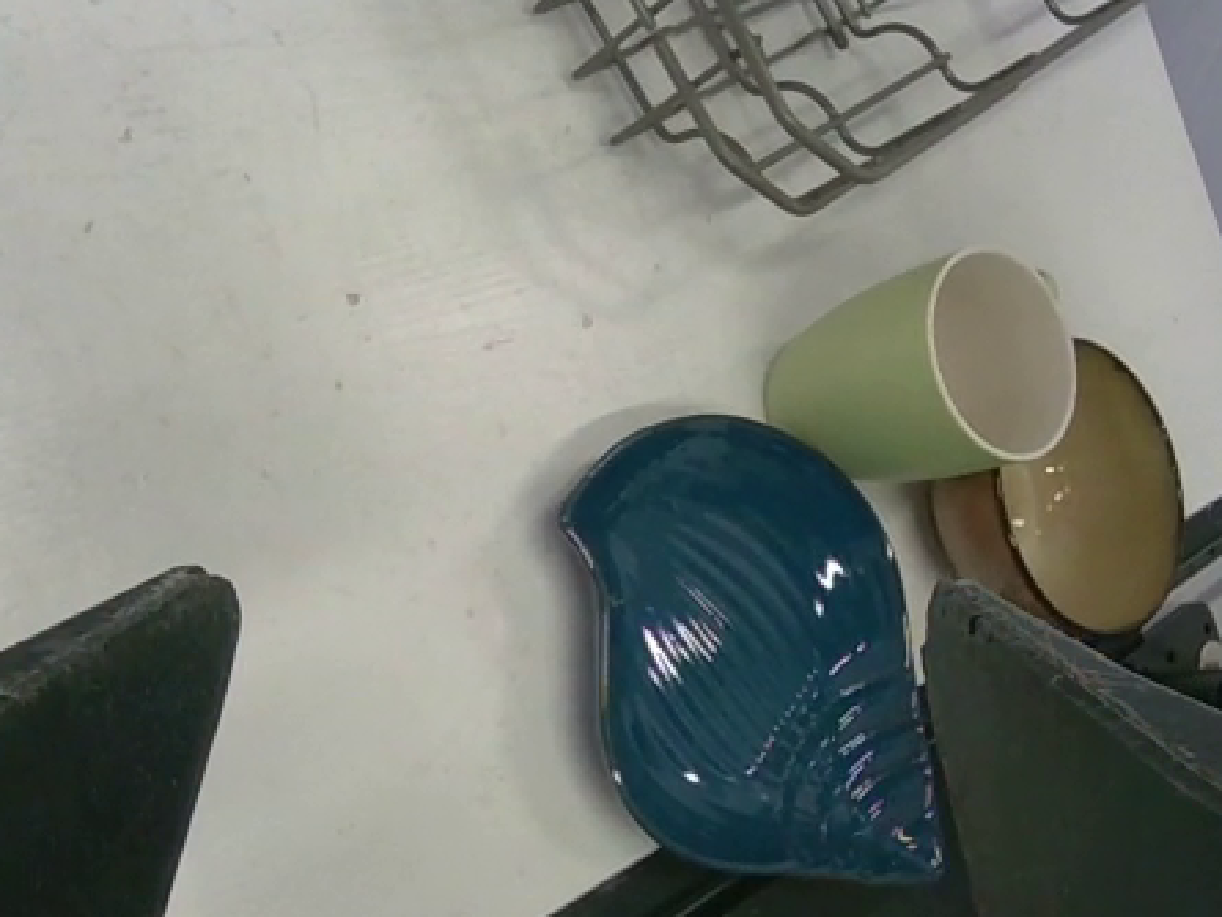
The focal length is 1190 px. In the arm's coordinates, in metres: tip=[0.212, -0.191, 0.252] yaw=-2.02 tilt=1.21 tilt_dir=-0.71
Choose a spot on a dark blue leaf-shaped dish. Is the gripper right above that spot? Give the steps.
Dark blue leaf-shaped dish: pixel (762, 701)
Going straight down, the gripper lands at: (130, 688)
Offset right in the image ≈ 0.215 m
Offset up in the image ≈ 0.004 m
Image right, in the arm's axes = (cos(yaw), sin(yaw)) = (cos(-2.02), sin(-2.02)) = (-0.434, -0.901)
Image up, in the arm's axes = (-sin(yaw), cos(yaw)) = (0.901, -0.434)
Move = offset right * image right + offset up * image up = 0.215 * (-0.434, -0.901) + 0.004 * (0.901, -0.434) = (-0.090, -0.195) m
New position = tip + move = (0.212, -0.191) + (-0.090, -0.195) = (0.122, -0.386) m
Distance to move = sqrt((-0.090)^2 + (-0.195)^2) = 0.215 m
Lined up (within 0.02 m)? 0.215 >= 0.02, so no
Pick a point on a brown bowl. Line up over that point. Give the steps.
Brown bowl: pixel (1053, 525)
Going straight down, the gripper lands at: (130, 688)
Offset right in the image ≈ 0.384 m
Offset up in the image ≈ 0.088 m
Image right, in the arm's axes = (cos(yaw), sin(yaw)) = (cos(-2.02), sin(-2.02)) = (-0.434, -0.901)
Image up, in the arm's axes = (-sin(yaw), cos(yaw)) = (0.901, -0.434)
Move = offset right * image right + offset up * image up = 0.384 * (-0.434, -0.901) + 0.088 * (0.901, -0.434) = (-0.087, -0.384) m
New position = tip + move = (0.212, -0.191) + (-0.087, -0.384) = (0.125, -0.575) m
Distance to move = sqrt((-0.087)^2 + (-0.384)^2) = 0.394 m
Lined up to begin with (within 0.02 m)? 0.394 >= 0.02, so no
